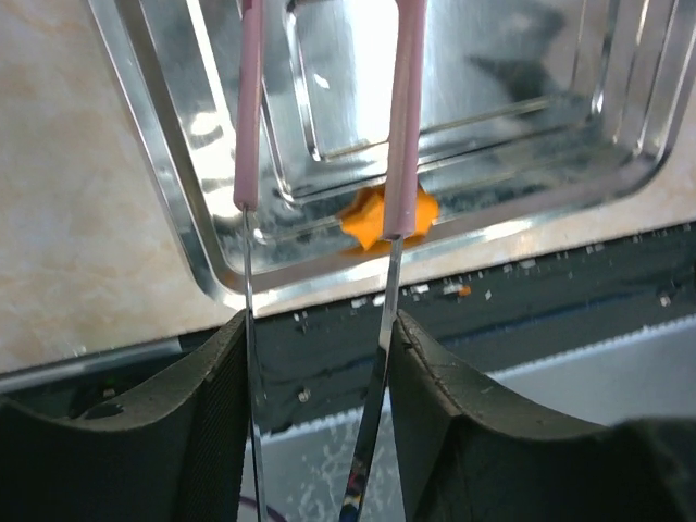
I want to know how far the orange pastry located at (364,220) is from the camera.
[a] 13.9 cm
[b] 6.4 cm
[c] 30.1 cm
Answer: c
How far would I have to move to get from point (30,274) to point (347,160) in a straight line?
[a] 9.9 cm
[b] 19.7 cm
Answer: b
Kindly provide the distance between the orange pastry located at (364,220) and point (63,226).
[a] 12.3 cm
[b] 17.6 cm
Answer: b
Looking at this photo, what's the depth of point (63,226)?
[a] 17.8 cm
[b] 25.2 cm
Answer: b
